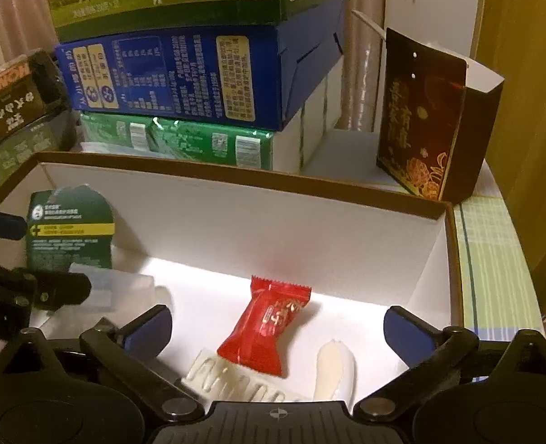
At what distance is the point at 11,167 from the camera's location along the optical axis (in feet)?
1.298

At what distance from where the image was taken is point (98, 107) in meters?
0.330

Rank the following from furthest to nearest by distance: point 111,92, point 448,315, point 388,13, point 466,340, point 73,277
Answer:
point 388,13, point 111,92, point 73,277, point 448,315, point 466,340

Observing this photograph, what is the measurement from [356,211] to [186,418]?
0.160 metres

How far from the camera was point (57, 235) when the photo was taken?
0.818 feet

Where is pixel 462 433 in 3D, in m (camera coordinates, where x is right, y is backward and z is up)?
(0.033, -0.044, -0.037)

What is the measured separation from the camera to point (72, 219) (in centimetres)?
25.3

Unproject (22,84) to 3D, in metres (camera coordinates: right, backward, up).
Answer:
(-0.349, -0.346, 0.192)

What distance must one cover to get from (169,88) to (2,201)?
0.597 feet

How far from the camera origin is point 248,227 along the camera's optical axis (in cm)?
23.3

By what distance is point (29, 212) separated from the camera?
0.250m

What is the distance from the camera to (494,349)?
0.075 metres

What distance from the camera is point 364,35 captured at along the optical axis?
1.026 meters

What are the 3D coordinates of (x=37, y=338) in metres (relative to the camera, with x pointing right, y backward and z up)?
(-0.065, -0.072, -0.031)

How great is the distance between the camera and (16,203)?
238 mm

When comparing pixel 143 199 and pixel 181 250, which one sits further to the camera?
pixel 181 250

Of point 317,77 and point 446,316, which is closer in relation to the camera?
point 446,316

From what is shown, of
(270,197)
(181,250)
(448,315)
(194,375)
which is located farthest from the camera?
(181,250)

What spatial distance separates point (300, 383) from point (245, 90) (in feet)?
0.728

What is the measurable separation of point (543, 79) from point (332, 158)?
0.324 m

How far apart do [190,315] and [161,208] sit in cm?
8.9

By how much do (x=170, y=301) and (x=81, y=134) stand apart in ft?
1.288

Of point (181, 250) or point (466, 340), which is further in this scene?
point (181, 250)
